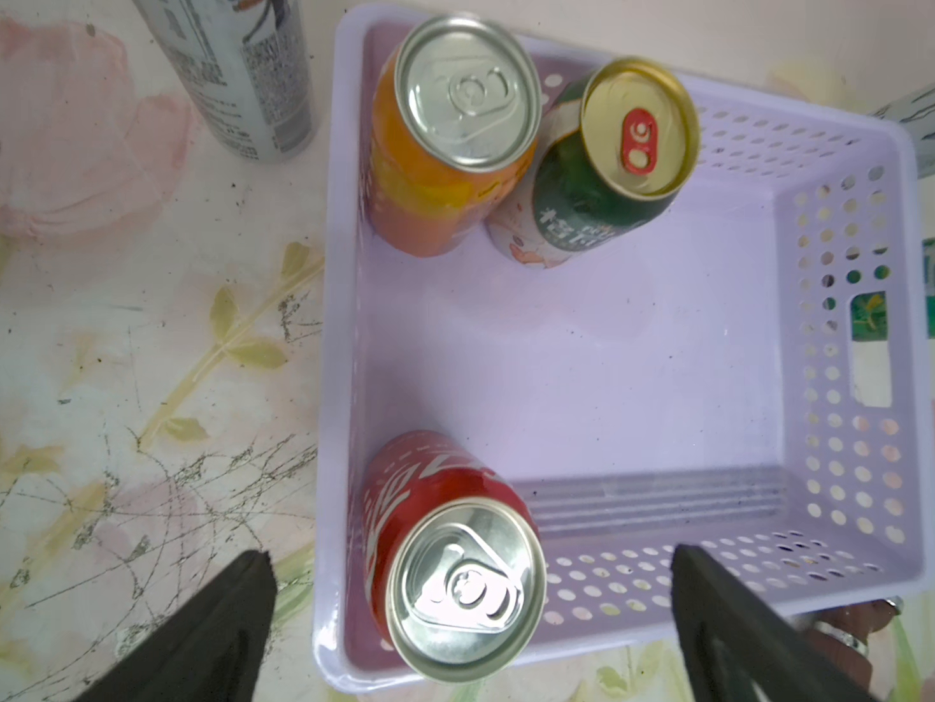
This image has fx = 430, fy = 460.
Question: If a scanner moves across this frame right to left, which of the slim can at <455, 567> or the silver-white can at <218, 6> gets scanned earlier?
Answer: The slim can

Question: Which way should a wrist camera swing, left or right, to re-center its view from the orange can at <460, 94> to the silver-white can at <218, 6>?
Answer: Left

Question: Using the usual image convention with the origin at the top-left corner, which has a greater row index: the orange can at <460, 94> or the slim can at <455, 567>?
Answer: The slim can

